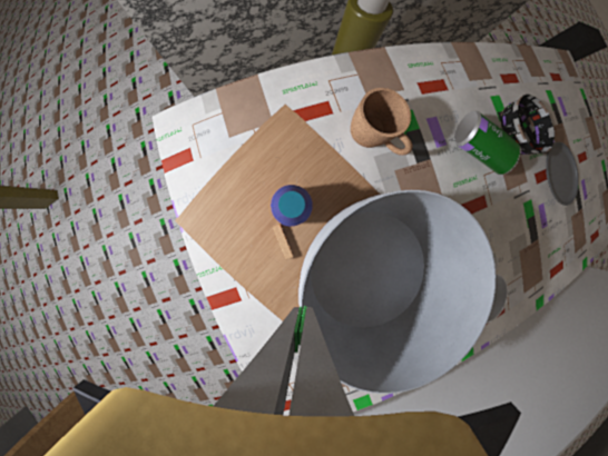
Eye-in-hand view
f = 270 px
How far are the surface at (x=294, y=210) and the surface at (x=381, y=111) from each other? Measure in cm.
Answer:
22.1 cm.
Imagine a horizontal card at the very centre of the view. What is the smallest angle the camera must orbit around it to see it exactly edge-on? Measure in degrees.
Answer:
86°.
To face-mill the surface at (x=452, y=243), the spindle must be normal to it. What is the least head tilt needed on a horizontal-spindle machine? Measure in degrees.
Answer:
6°.
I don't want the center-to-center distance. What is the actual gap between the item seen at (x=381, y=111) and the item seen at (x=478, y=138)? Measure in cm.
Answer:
11.0 cm.
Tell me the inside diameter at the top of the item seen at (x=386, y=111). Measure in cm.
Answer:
6.4 cm.
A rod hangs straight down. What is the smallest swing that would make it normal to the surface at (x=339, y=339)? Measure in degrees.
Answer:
79°.
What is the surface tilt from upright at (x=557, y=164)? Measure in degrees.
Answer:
90°.
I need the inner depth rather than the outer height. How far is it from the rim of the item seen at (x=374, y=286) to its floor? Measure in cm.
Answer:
15.7 cm.
